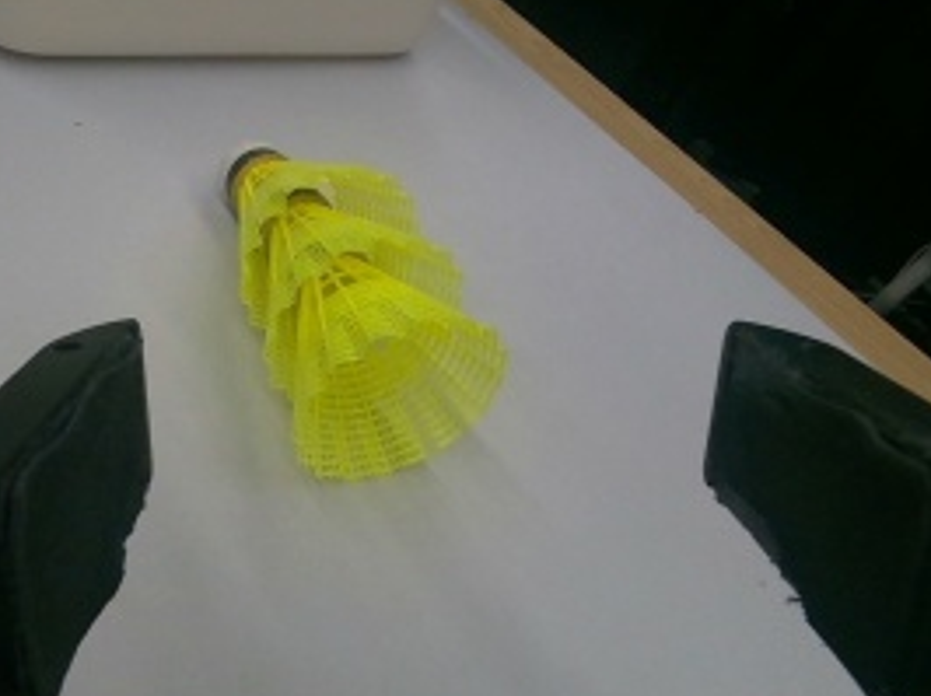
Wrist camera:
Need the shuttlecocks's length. 102 millimeters
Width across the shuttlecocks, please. 61 millimeters
